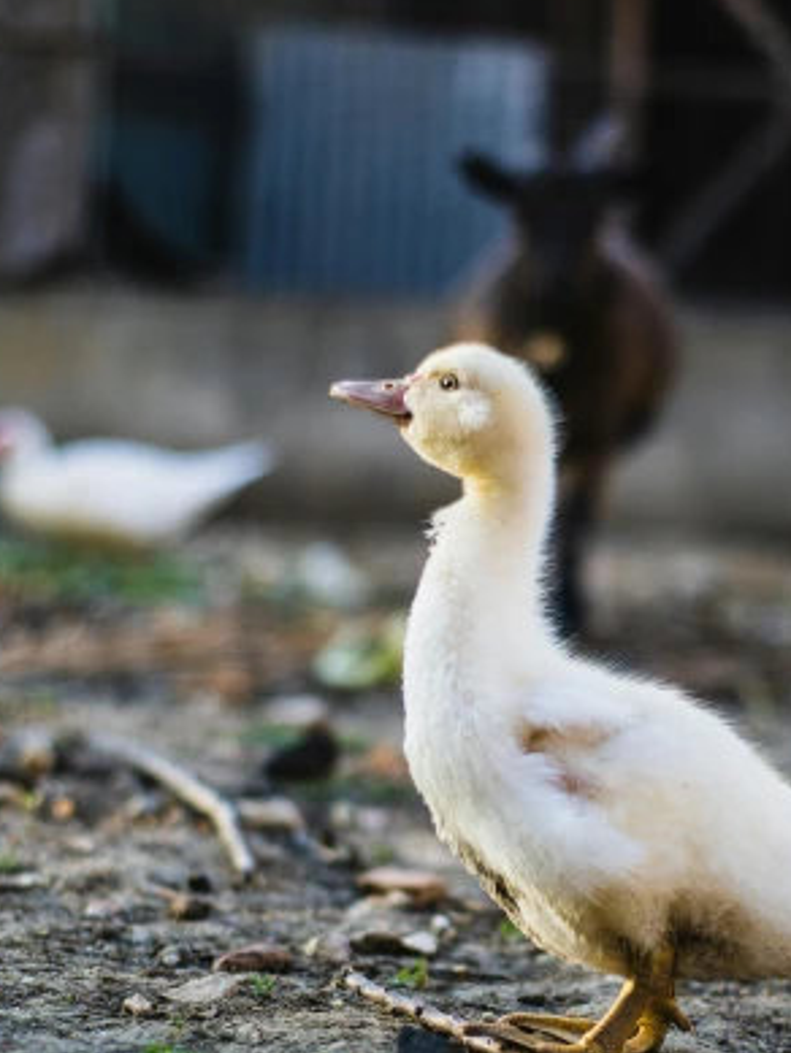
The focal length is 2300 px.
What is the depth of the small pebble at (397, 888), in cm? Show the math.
Opposite edges: (360, 874), (448, 899)
True span ≈ 17.2 cm
Span in pixels = √((448 − 360)² + (899 − 874)²) = 91 px
Depth = focal length × true span / span in pixels = 2300 × 17.2 / 91 = 434.7 cm
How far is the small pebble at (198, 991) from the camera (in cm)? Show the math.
Opposite edges: (167, 1001), (239, 983)
True span ≈ 11.1 cm
Span in pixels = √((239 − 167)² + (1001 − 983)²) = 74 px
Depth = focal length × true span / span in pixels = 2300 × 11.1 / 74 = 345.0 cm
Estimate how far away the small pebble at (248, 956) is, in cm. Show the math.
Opposite edges: (215, 960), (293, 962)
True span ≈ 12.5 cm
Span in pixels = √((293 − 215)² + (962 − 960)²) = 78 px
Depth = focal length × true span / span in pixels = 2300 × 12.5 / 78 = 368.6 cm
